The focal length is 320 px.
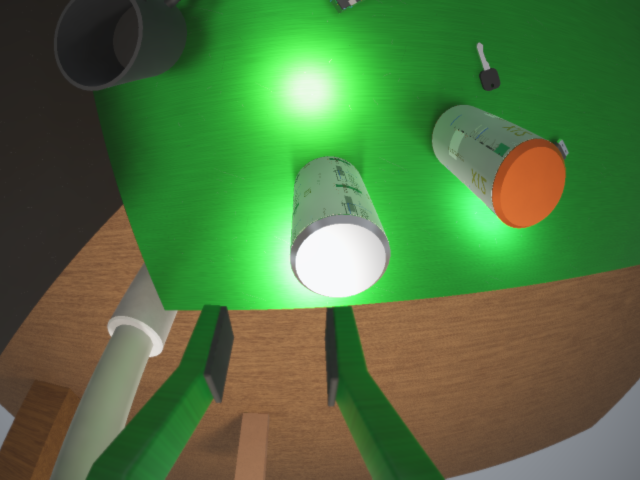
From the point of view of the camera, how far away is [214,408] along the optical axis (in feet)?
6.140

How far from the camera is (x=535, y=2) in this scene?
205 millimetres

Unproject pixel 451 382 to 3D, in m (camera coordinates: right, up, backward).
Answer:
(0.850, -0.899, -1.805)

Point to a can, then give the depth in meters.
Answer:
(335,230), 0.192 meters

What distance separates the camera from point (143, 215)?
313mm

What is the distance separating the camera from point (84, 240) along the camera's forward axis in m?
0.563

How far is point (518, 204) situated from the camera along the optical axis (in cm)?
18.7

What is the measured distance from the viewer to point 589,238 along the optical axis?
0.360 meters

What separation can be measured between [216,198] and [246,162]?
0.050m

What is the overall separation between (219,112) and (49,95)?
0.490 meters

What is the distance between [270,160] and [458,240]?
0.226 metres

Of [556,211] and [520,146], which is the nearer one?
[520,146]

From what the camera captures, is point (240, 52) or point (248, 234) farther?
point (248, 234)

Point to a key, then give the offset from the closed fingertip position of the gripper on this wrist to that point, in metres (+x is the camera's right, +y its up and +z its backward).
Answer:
(487, 72), offset (0.174, 0.184, -0.137)

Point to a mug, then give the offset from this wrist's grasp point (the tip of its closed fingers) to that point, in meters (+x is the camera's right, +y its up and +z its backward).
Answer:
(112, 39), offset (-0.168, 0.212, -0.098)

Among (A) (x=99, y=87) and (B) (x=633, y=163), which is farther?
(B) (x=633, y=163)

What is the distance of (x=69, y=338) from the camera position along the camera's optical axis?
4.917 ft

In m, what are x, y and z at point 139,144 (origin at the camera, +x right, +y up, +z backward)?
(-0.175, 0.094, -0.271)

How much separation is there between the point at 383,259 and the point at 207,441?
110.02 inches

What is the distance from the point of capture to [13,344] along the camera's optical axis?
1.587 metres
